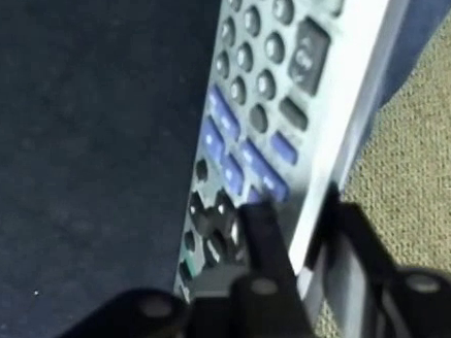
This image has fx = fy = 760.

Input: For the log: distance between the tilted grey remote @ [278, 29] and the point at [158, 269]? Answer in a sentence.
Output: It comes to 102 mm.
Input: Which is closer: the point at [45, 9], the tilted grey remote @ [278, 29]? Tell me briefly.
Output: The tilted grey remote @ [278, 29], it seems.
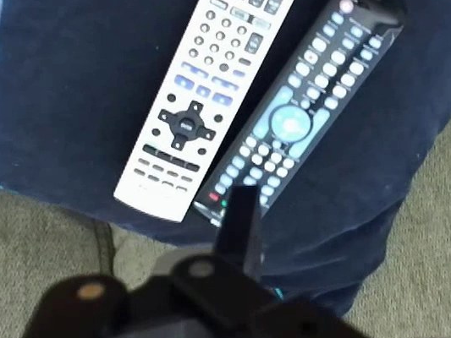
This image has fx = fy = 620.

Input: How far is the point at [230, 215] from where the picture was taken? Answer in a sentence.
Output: The depth is 141 mm.
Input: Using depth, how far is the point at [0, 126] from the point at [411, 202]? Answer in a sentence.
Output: The distance is about 362 mm.
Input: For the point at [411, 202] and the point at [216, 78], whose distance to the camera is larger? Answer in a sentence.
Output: It's the point at [411, 202].
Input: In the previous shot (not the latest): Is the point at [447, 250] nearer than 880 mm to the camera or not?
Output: Yes.
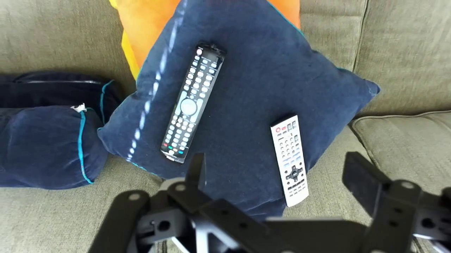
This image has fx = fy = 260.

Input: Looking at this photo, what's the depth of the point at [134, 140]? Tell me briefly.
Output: About 472 mm.
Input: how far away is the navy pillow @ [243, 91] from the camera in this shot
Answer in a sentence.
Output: It's roughly 422 mm from the lens.
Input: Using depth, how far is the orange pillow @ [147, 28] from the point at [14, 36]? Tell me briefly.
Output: About 371 mm, straight-line.
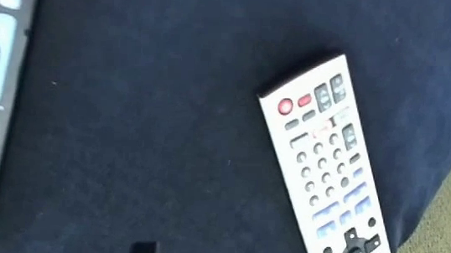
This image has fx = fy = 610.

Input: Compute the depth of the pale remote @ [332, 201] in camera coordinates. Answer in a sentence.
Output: The depth is 335 mm.
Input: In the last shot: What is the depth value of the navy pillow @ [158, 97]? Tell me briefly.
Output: About 314 mm from the camera.
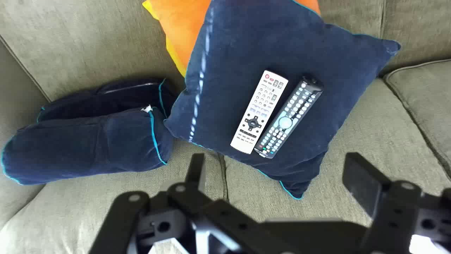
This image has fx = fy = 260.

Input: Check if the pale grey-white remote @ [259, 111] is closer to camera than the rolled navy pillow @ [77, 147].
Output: Yes.
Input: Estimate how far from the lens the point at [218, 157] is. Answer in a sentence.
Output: I'd say 817 mm.
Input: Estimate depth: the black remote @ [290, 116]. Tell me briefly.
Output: Maybe 529 mm.
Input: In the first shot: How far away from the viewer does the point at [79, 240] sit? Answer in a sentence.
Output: Its depth is about 218 mm.
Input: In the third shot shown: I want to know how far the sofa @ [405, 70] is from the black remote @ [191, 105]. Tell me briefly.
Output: About 763 mm, straight-line.
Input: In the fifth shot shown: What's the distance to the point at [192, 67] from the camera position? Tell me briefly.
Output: Estimated at 580 mm.
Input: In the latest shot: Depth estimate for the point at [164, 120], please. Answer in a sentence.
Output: It's roughly 671 mm from the lens.
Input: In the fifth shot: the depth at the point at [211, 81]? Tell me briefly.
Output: About 551 mm.
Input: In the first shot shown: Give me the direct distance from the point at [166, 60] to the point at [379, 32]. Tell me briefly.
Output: Roughly 74 mm in a straight line.
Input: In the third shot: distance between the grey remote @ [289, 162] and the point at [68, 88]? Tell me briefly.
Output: Around 535 mm.
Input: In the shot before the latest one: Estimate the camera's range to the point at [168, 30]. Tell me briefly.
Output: About 307 mm from the camera.
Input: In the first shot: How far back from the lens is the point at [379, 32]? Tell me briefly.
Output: About 132 mm from the camera.
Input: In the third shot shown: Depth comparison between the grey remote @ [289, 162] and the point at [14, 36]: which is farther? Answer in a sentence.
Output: That's the point at [14, 36].
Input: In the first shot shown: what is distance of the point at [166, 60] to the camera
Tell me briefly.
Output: Roughly 194 mm.
